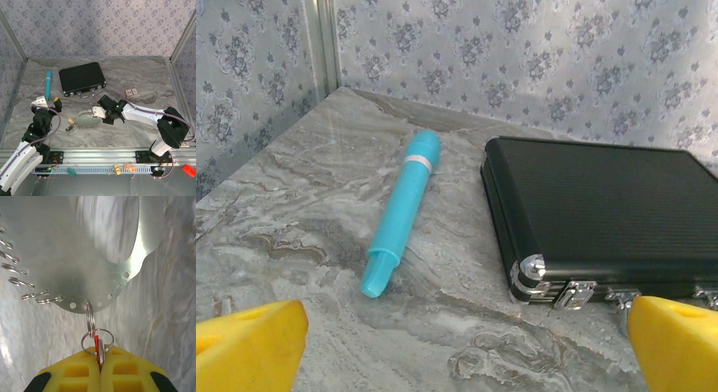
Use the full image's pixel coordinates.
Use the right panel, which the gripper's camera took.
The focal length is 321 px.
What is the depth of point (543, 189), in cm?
33.3
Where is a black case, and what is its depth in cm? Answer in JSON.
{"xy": [604, 212], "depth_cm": 31.9}
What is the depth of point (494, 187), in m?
0.36
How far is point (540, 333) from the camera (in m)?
0.28
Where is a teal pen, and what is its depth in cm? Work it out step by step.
Location: (400, 208)
Edges: (385, 209), (414, 219)
Size in the image = √((414 − 385)² + (219 − 209)²) = 31 px
Physical size ≈ 3.1 cm
Depth = focal length × physical size ÷ size in the image = 321 × 3.1 ÷ 31 = 32.1 cm
